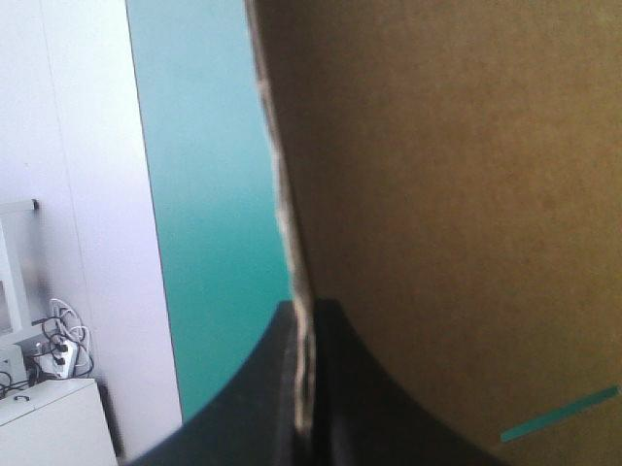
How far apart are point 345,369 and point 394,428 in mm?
18

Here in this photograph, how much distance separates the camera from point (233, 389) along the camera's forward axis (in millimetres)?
78

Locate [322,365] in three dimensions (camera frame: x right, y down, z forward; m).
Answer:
(0.003, 0.029, 0.090)

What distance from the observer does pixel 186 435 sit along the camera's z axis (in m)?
0.066

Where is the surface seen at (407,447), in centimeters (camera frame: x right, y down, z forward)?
(1.3, 3.1, 6.2)

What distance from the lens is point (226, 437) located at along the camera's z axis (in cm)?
6.5

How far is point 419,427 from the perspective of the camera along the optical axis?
0.068m

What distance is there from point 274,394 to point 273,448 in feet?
0.049

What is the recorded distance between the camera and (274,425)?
0.068 m

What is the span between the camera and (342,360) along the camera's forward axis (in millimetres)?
87

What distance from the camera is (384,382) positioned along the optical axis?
8.1cm

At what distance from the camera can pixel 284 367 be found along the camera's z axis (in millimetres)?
85

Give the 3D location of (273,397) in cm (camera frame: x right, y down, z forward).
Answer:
(-0.5, 3.0, 7.6)

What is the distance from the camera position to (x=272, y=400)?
7.5 cm
